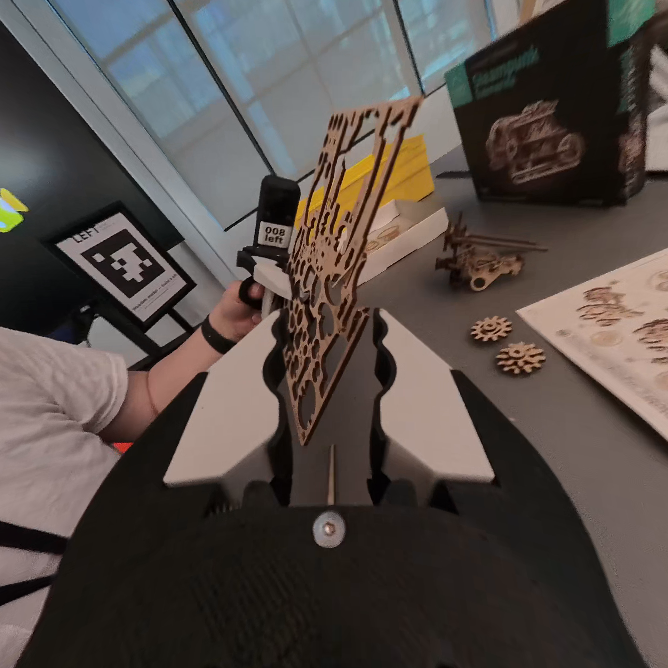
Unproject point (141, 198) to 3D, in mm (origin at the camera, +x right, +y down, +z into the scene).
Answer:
(-855, -603, 1247)

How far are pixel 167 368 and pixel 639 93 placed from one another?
1.879ft

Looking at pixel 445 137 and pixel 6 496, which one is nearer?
pixel 6 496

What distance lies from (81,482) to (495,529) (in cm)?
36.4

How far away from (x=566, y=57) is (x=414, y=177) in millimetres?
320

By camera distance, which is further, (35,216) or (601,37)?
(35,216)

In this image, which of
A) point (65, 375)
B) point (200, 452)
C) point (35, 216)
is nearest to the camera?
point (200, 452)

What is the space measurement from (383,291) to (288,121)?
2833 mm

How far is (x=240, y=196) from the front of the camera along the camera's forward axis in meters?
2.683

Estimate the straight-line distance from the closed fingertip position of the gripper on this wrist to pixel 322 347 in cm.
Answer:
2.6

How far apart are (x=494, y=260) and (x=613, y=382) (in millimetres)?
141

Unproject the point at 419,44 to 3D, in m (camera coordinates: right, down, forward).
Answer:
(0.733, -2.487, 2.404)

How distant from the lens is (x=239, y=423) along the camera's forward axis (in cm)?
7.5

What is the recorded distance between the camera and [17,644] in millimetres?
192

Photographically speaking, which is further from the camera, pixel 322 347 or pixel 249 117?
pixel 249 117

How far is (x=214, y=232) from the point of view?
2.725 meters

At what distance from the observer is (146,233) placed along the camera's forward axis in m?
0.872

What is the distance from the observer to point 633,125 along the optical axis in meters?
0.226

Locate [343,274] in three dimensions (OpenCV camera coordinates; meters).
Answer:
(0.005, -0.032, 0.153)

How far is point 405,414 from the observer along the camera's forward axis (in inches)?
3.03

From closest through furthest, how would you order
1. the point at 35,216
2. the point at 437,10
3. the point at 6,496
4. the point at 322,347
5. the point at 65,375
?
the point at 322,347 → the point at 6,496 → the point at 65,375 → the point at 35,216 → the point at 437,10

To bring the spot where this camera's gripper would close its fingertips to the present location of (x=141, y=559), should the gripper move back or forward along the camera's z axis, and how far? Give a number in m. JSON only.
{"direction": "back", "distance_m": 0.104}

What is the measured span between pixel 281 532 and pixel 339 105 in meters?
3.220

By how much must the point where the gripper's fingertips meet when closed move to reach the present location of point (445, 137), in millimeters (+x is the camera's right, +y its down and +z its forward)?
(1077, -1884, 2559)

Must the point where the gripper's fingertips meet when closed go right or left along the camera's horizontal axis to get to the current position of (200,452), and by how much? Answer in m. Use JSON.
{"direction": "left", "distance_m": 0.030}

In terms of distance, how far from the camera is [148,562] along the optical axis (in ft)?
0.152

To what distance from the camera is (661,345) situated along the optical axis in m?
0.162
